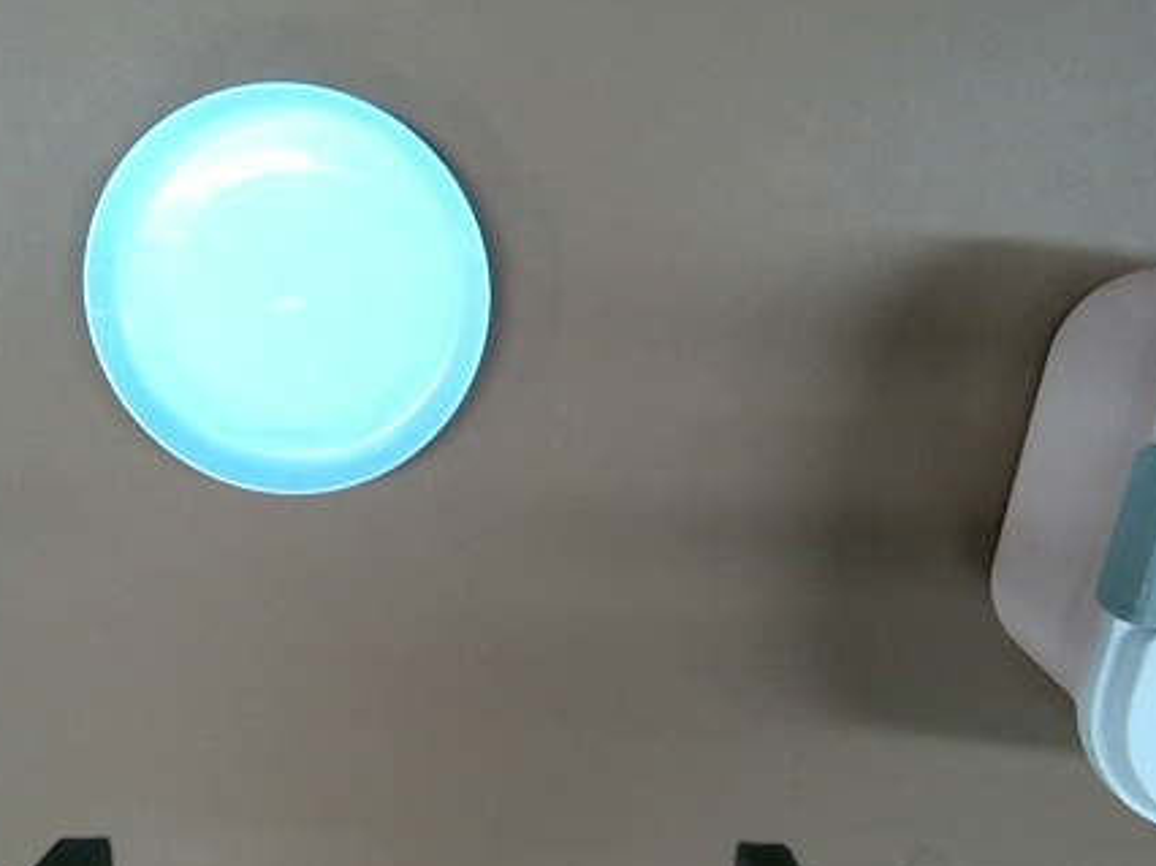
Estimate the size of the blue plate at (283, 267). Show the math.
True size ≈ 18.4 cm
Opposite edges: (287, 85), (287, 492)
Size in pixels = 492 - 85 = 407 px
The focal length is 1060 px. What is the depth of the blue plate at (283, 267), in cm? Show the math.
Depth = focal length * true size / size in pixels = 1060 * 18.4 / 407 = 47.9 cm
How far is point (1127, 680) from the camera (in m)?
0.389
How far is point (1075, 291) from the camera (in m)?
0.504
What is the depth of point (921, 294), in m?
0.503
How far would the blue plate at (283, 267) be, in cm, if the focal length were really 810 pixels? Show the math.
Depth = focal length * true size / size in pixels = 810 * 18.4 / 407 = 36.6 cm
